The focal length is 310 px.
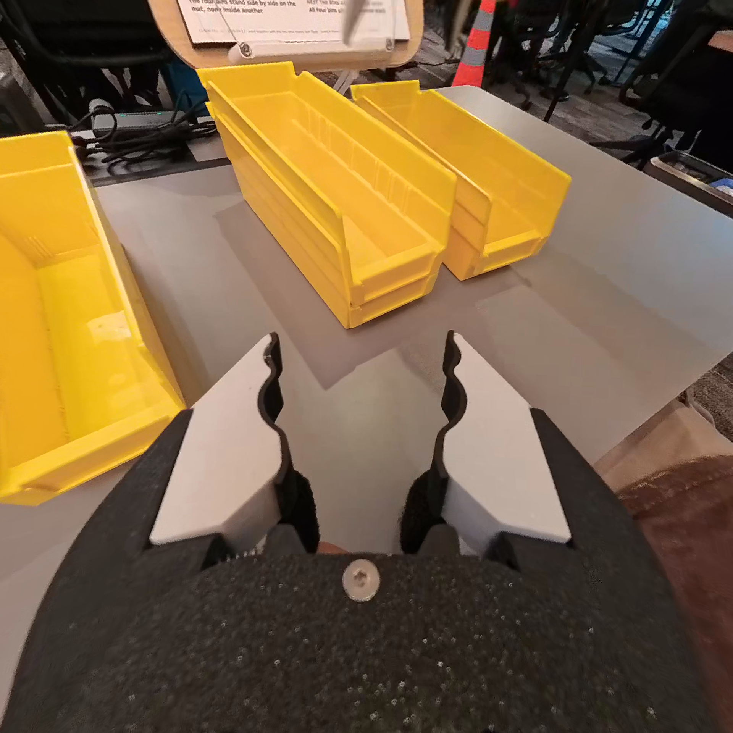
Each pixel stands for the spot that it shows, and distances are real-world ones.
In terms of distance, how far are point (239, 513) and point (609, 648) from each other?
6.4 cm

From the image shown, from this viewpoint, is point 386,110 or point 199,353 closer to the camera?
point 199,353

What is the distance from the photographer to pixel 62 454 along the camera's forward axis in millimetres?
176

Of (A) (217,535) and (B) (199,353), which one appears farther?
(B) (199,353)

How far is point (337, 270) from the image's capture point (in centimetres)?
23.8

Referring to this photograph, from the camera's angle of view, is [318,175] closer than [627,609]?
No

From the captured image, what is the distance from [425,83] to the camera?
2612 mm

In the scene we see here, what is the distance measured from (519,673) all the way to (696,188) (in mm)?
1701

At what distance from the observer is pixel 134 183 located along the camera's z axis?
415mm

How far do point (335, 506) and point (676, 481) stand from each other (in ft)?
0.975

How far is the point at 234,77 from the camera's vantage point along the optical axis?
32.1cm

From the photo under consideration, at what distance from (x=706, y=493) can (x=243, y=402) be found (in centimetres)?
37.9

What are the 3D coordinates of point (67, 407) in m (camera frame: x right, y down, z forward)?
(-0.234, 0.032, 0.241)

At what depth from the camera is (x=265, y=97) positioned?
1.142 ft

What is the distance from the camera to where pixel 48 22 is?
3.573ft

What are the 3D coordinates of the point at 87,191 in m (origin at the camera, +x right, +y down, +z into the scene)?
(-0.209, -0.131, 0.230)

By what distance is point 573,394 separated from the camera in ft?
0.931

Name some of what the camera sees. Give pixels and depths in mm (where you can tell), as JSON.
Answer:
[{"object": "stacked yellow plastic bins", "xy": [337, 206]}, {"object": "single yellow plastic bin", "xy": [79, 317], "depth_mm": 289}, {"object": "matte grey tabletop", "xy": [594, 337], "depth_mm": 325}]
